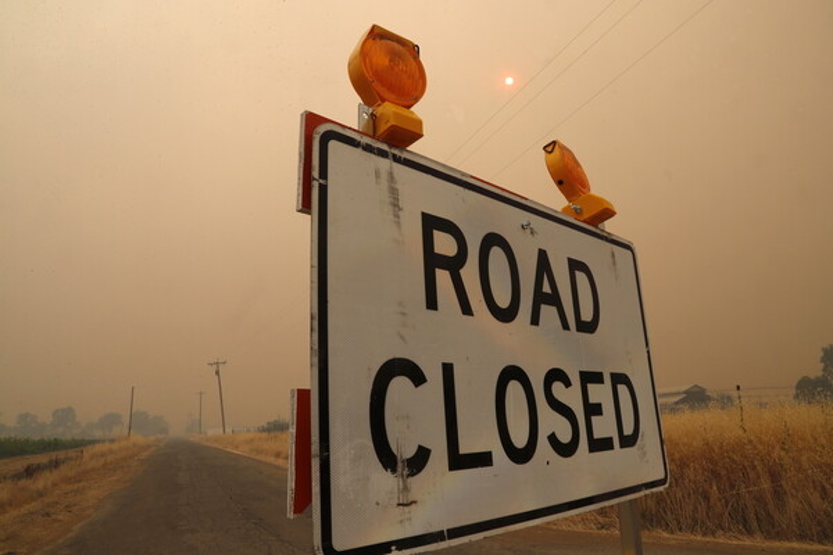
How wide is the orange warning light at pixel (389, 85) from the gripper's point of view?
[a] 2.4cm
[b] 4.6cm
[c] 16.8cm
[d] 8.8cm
[c] 16.8cm
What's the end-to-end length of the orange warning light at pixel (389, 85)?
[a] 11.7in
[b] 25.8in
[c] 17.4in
[a] 11.7in
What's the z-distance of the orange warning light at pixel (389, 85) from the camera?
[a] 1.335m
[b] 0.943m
[a] 1.335m
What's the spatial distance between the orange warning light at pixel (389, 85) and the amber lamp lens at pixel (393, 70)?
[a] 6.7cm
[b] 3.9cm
[b] 3.9cm
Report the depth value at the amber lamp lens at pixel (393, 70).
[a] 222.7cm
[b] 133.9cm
[b] 133.9cm
